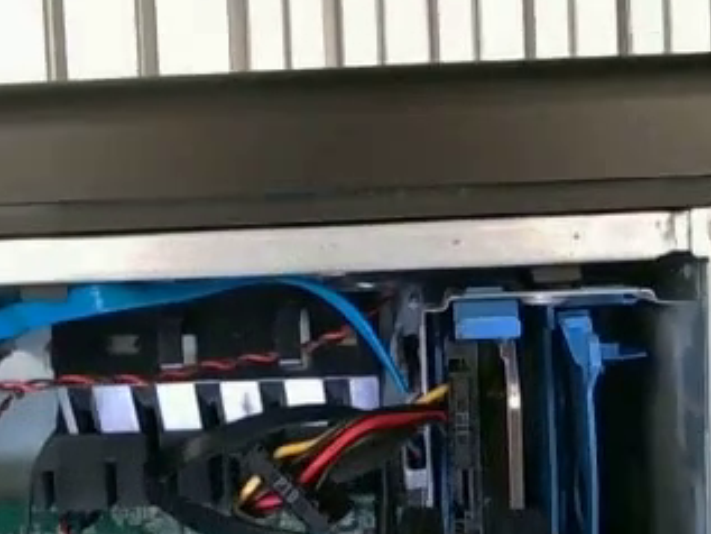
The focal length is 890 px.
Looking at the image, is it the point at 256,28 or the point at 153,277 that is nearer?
the point at 153,277

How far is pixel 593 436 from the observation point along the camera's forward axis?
0.243 m

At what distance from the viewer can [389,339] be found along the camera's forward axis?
271 millimetres

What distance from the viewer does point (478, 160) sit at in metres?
0.204

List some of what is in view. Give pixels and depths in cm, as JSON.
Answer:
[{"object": "disk", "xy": [483, 420], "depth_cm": 22.6}]

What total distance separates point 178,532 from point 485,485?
0.189 metres

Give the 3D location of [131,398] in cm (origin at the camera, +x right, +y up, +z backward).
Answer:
(-7.2, -4.2, -28.8)

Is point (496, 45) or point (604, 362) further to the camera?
point (496, 45)

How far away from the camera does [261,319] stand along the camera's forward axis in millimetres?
277

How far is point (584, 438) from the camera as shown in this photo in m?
0.246

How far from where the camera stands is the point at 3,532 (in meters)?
0.376

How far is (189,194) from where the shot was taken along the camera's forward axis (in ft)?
0.683

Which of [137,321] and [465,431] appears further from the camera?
[137,321]

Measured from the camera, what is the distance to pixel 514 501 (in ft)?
0.739

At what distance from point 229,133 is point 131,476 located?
0.452 feet

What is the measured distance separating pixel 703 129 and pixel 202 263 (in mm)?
120

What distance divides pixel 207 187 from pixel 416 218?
0.049 m

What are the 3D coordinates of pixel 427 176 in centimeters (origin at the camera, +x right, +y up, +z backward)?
(1.7, 2.1, -20.4)
